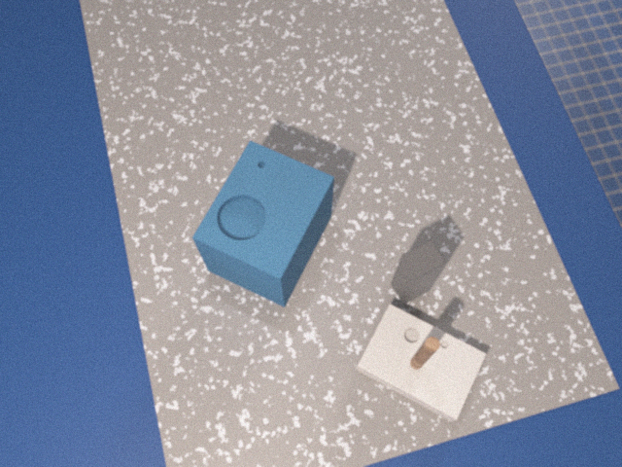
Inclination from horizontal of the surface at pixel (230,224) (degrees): 0
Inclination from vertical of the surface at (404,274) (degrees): 0
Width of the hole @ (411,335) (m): 0.011
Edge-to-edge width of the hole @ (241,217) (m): 0.033
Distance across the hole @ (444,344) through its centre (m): 0.005
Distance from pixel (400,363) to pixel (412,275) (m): 0.067
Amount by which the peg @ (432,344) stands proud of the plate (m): 0.065
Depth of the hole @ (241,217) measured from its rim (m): 0.006
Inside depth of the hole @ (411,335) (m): 0.004
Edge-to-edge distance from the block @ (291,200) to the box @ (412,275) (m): 0.065
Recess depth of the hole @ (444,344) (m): 0.003
